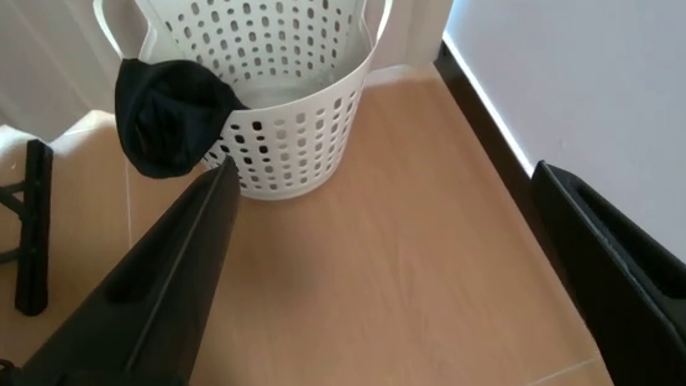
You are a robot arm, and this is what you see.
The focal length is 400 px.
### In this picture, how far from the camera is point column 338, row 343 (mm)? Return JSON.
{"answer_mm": 754}

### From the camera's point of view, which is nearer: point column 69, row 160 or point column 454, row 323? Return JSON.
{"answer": "point column 454, row 323"}

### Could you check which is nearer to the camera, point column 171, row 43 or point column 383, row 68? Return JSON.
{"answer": "point column 171, row 43"}

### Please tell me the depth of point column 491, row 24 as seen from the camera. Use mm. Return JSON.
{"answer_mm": 856}

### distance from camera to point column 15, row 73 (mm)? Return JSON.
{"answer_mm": 814}

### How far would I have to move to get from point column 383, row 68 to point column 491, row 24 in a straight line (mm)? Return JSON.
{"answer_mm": 310}

